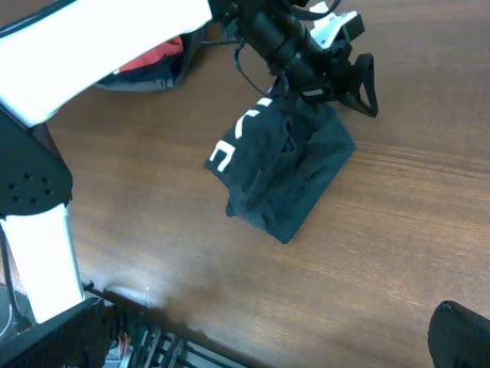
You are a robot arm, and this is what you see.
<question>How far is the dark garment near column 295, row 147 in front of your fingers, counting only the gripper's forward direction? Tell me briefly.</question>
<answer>Close to 0.423m.</answer>
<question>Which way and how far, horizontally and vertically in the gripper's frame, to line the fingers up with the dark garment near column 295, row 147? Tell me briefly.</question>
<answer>Shift 0.035m to the right and 0.084m down.</answer>
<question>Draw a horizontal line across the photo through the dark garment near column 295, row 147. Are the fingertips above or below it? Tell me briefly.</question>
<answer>In the photo, the fingertips are below the dark garment near column 295, row 147.</answer>
